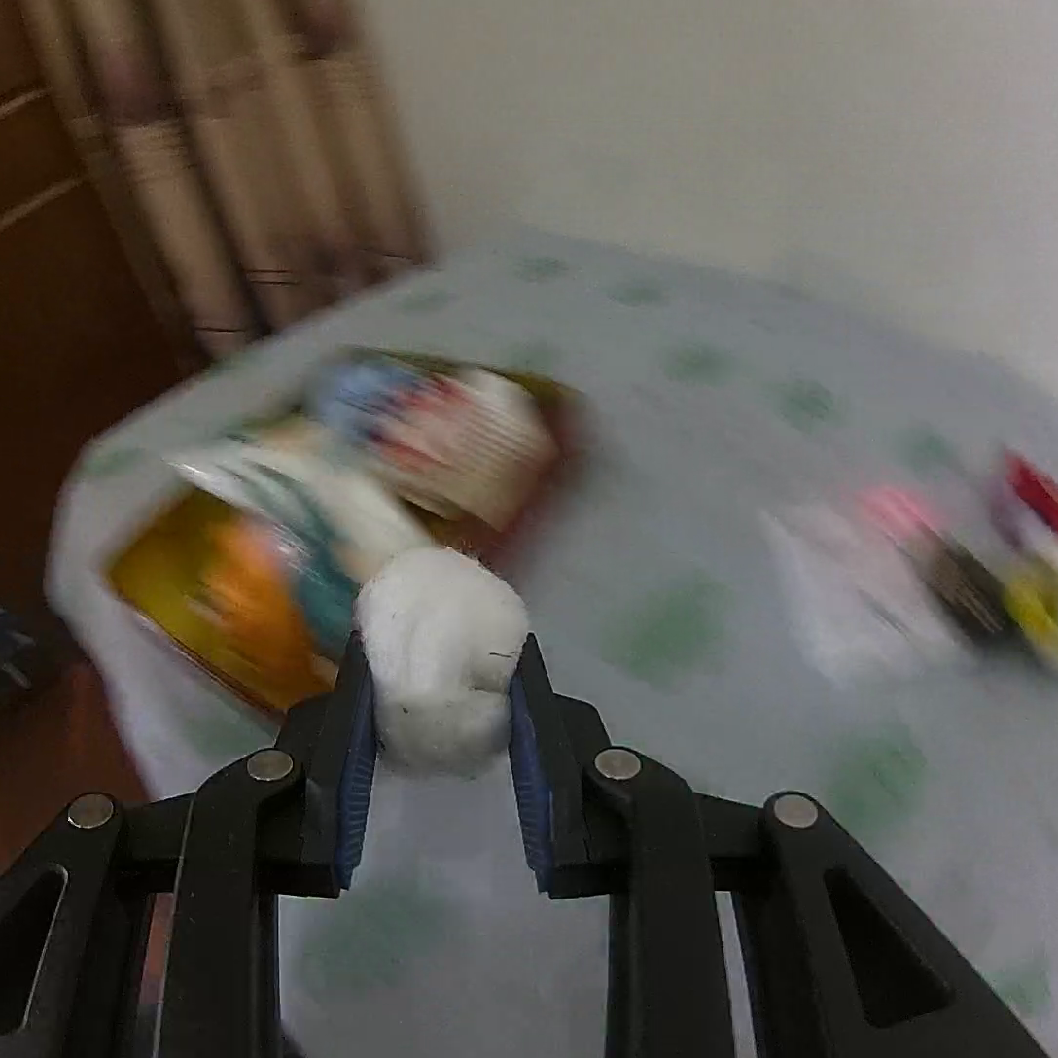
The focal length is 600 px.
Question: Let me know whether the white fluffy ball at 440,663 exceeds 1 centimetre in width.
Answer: yes

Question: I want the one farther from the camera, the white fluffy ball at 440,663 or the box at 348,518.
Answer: box

